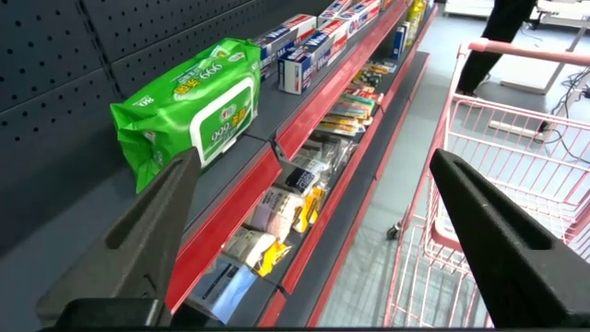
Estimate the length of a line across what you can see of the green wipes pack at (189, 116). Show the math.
Real span ≈ 18.7 cm
Edges: (124, 154), (259, 77)
Span in pixels = √((259 − 124)² + (154 − 77)²) = 155 px
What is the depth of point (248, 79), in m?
0.379
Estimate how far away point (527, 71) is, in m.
2.508
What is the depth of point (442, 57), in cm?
260.7
